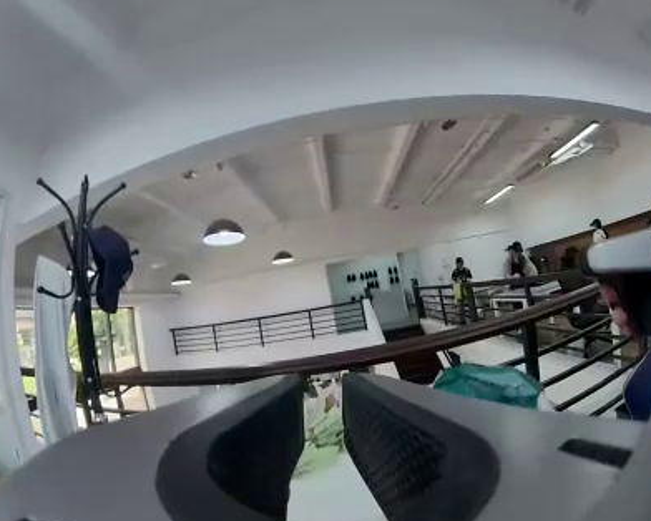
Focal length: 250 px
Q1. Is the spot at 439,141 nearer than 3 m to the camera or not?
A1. nope

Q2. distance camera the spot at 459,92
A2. 1.09 m

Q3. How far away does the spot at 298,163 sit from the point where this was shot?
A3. 4.20 m

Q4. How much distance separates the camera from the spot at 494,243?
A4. 5.90 m

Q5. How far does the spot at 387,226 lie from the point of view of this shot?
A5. 6.19 m

